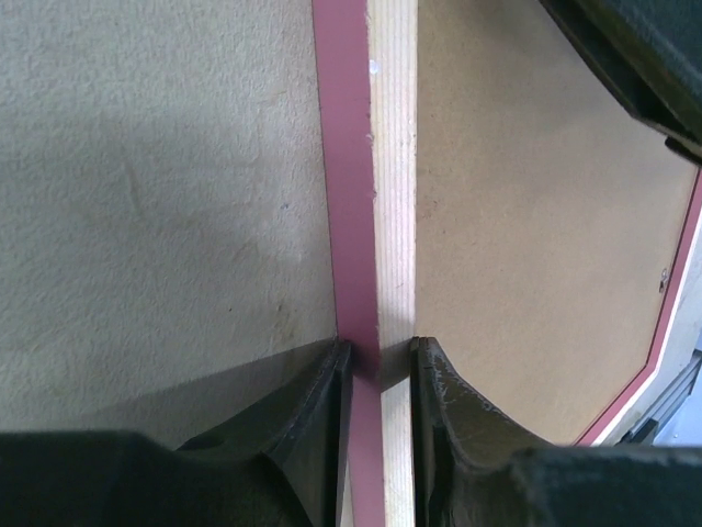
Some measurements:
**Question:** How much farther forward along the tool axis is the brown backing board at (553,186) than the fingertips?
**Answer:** Around 94 mm to go.

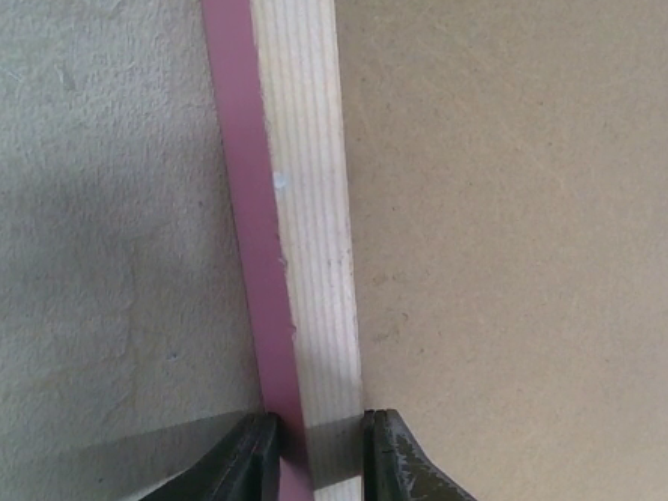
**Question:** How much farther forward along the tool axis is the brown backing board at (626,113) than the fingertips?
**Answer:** Around 86 mm to go.

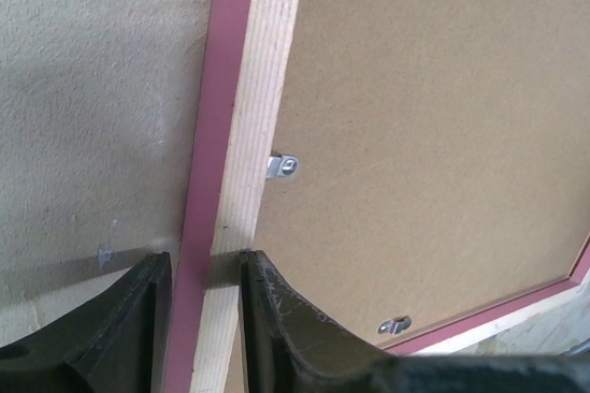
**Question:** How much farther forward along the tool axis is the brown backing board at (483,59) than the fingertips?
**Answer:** Around 84 mm to go.

